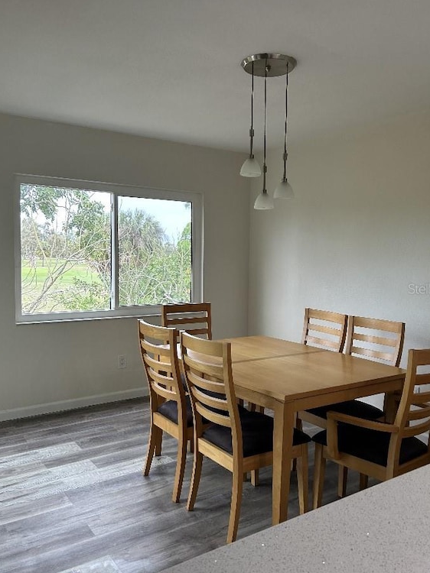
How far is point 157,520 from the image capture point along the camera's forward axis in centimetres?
251

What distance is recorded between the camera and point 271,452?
2.35 meters

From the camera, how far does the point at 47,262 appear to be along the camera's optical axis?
4198 mm

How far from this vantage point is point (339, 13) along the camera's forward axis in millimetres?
2130

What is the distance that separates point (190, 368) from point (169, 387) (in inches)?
16.5

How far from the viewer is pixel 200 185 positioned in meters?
4.92

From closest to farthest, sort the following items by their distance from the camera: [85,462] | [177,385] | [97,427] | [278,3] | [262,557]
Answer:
[262,557]
[278,3]
[177,385]
[85,462]
[97,427]

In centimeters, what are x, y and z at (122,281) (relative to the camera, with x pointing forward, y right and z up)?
(461, -87, 5)

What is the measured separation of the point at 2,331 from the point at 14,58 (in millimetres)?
2155

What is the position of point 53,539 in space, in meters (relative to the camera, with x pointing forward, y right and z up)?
(2.36, -0.78, -1.22)

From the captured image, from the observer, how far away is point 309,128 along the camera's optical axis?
13.5 ft

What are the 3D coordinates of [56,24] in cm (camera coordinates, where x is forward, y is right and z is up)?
(229, -74, 122)

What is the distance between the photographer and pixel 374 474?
228 centimetres

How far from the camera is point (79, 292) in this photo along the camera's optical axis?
173 inches

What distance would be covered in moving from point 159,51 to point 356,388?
2.02m

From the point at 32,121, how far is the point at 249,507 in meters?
3.32

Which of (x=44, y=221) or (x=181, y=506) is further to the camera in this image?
(x=44, y=221)

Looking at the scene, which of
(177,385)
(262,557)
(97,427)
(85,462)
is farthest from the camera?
(97,427)

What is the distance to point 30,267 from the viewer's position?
13.5 feet

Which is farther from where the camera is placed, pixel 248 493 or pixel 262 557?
pixel 248 493

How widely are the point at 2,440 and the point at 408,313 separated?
3.19 m

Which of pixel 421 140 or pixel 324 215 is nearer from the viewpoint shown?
pixel 421 140

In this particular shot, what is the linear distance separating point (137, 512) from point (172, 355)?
848mm
